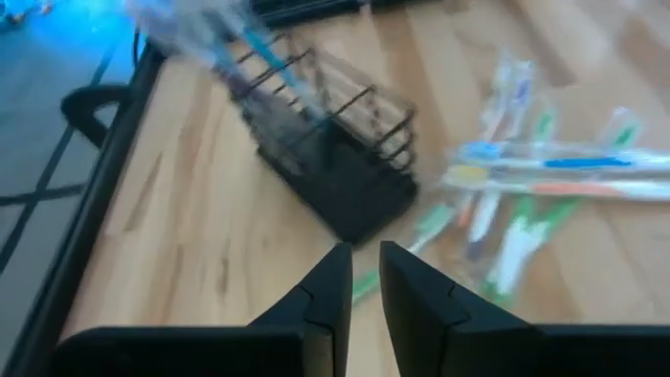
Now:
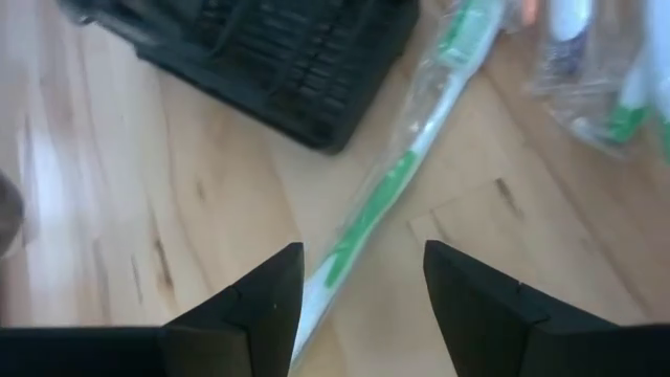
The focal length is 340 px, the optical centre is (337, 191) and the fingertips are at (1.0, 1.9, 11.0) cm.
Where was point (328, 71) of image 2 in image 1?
[365, 208]
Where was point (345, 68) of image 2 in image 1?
[373, 210]
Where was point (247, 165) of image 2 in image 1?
[299, 239]
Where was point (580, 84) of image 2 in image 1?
[474, 263]
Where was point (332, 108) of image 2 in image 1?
[361, 226]
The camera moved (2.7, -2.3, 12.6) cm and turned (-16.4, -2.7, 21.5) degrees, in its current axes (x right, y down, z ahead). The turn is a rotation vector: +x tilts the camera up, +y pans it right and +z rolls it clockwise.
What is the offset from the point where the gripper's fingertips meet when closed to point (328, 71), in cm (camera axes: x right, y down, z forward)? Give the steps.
Match in image 1: (365, 208)
Lens distortion: small
With the camera's turn undone = (365, 208) rotated by (16.4, 2.7, -21.5) degrees = (368, 96)
Parallax in x = 368 - 328 = 40 px
Pixels from centre = 368 - 337 = 31 px
Depth = (focal length * move right - pixels from centre * move ahead) / parallax = (340 * 2.7 - 31 * 12.6) / 40 = (918 - 390.6) / 40 = 527.4 / 40 = 13.2 cm
Right of the camera = (x - centre x) * depth / focal length = (328 - 337) * 13.2 / 340 = -0.3 cm
Down from the camera = (y - centre y) * depth / focal length = (71 - 191) * 13.2 / 340 = -4.7 cm
From the fingertips = (right, down, depth) - fingertips = (-0.3, -4.7, 13.2) - (1.0, 1.9, 11.0) = (-1.3, -6.6, 2.2) cm
If I closed now, would that point be between the fingertips? no
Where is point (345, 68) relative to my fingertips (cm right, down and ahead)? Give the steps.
Match in image 1: (373, 210)
Lens distortion: small
With the camera's turn undone = (373, 210) rotated by (16.4, 2.7, -21.5) degrees = (376, 95)
Parallax in x = 376 - 345 = 31 px
Pixels from centre = 376 - 337 = 39 px
Depth = (focal length * move right - pixels from centre * move ahead) / parallax = (340 * 2.7 - 39 * 12.6) / 31 = (918 - 491.4) / 31 = 426.6 / 31 = 13.8 cm
Right of the camera = (x - centre x) * depth / focal length = (345 - 337) * 13.8 / 340 = 0.3 cm
Down from the camera = (y - centre y) * depth / focal length = (68 - 191) * 13.8 / 340 = -5.0 cm
From the fingertips = (right, down, depth) - fingertips = (0.3, -5.0, 13.8) - (1.0, 1.9, 11.0) = (-0.7, -6.9, 2.8) cm
If I closed now, would that point be between the fingertips? no
